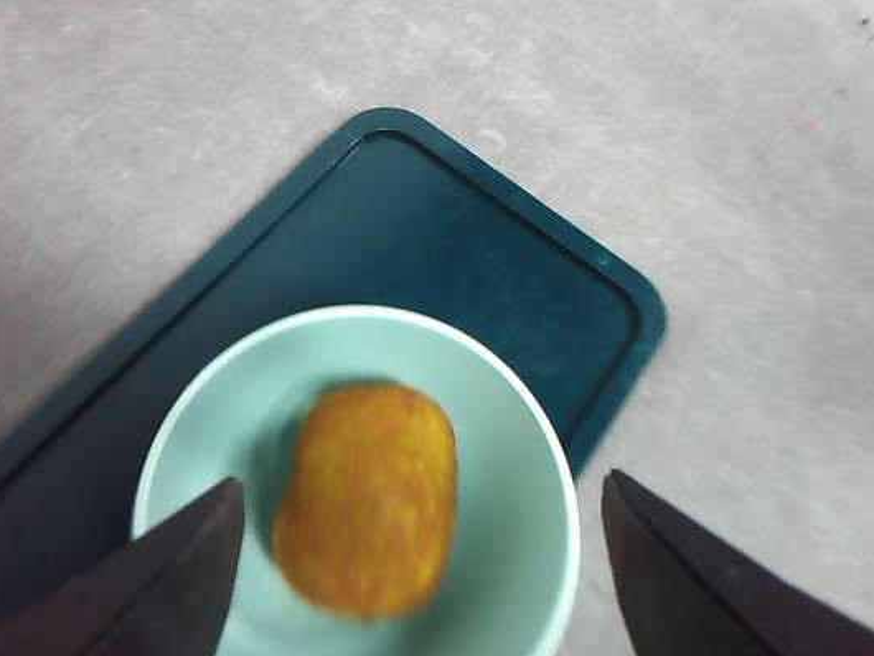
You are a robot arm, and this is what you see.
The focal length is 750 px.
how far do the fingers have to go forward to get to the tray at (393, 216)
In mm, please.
About 206 mm, forward only.
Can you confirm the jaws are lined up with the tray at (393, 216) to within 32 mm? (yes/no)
Yes.
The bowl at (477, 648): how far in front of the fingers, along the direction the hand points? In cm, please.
6.7 cm from the fingertips.
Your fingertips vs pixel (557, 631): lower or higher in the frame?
The fingertips are higher in the frame.
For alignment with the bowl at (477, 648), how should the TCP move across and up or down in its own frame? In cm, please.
The gripper should go 1.4 cm right and 9.7 cm down.
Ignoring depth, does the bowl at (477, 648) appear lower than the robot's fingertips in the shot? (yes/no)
Yes.
